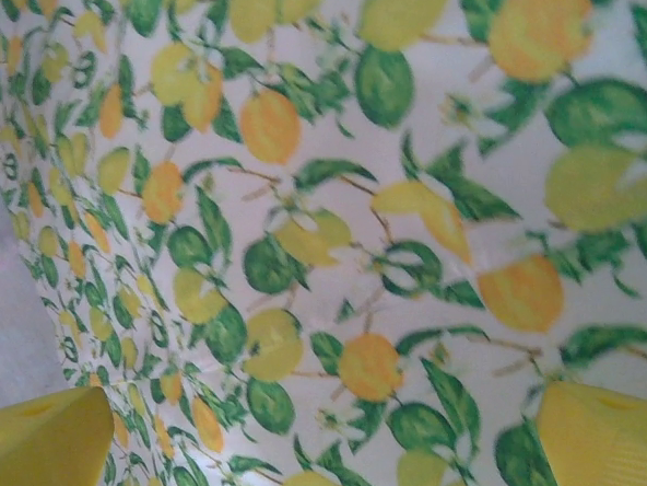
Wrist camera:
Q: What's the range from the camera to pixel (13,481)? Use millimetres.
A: 65 millimetres.
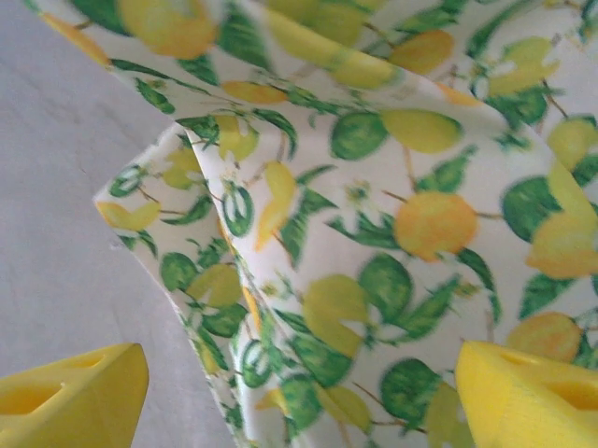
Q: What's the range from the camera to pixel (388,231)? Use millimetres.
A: 118 millimetres.
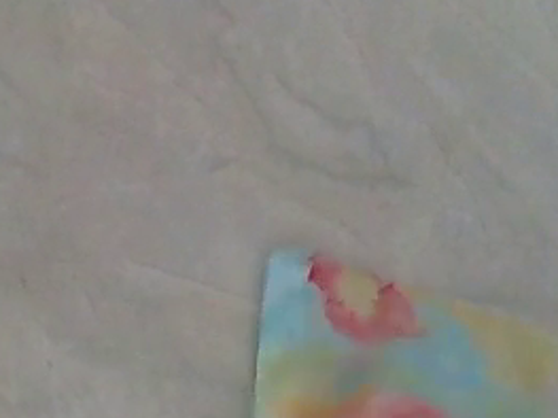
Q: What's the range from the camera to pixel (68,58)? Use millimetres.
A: 296 millimetres.
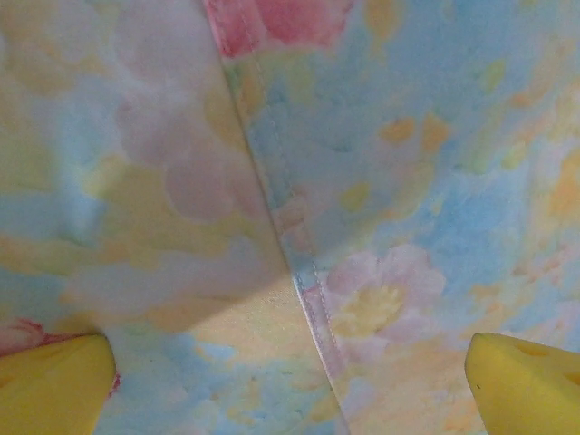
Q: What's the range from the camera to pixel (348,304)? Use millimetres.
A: 111 millimetres.
